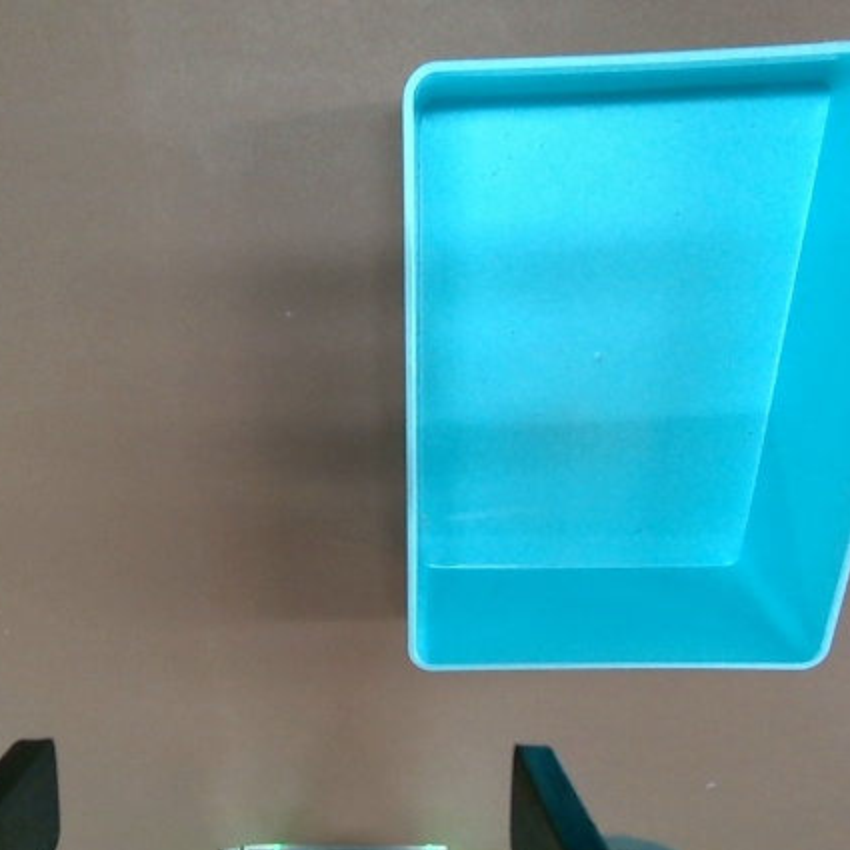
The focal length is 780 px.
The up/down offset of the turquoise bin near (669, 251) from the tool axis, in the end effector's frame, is 16 cm up.
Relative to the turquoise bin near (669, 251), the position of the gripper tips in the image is lower.
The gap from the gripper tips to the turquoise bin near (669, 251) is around 40 cm.
